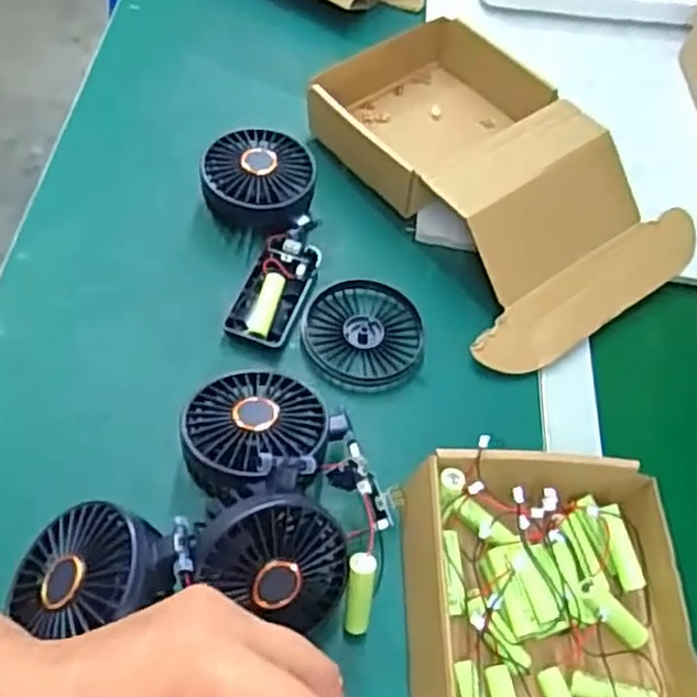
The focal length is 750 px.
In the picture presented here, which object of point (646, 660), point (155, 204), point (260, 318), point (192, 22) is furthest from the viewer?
point (192, 22)

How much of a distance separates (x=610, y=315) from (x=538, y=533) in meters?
0.211

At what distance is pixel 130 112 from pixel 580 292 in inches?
15.80

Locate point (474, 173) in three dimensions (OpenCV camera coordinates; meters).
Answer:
(0.094, -0.131, 0.563)

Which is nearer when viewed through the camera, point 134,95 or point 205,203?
point 205,203

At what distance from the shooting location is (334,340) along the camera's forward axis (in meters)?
0.540

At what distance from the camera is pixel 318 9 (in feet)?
2.431

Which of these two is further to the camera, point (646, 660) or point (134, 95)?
point (134, 95)

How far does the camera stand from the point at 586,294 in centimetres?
57.3

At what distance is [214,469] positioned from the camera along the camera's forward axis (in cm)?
42.8

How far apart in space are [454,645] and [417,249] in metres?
0.301

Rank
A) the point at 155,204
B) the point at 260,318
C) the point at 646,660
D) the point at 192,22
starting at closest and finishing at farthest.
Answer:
the point at 646,660 < the point at 260,318 < the point at 155,204 < the point at 192,22

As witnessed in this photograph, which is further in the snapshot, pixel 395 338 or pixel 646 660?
pixel 395 338

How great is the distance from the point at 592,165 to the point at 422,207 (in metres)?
0.138

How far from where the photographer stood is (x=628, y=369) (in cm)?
69.3

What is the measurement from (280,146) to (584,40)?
1.218 ft

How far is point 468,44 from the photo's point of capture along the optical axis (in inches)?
26.20

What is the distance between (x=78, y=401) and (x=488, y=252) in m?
0.308

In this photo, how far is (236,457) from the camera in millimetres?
440

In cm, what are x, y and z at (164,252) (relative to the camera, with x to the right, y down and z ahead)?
(-14.1, -7.3, 57.7)

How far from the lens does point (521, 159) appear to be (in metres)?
0.575

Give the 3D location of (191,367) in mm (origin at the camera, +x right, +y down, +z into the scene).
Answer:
(-108, 13, 518)

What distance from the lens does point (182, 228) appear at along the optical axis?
585 millimetres
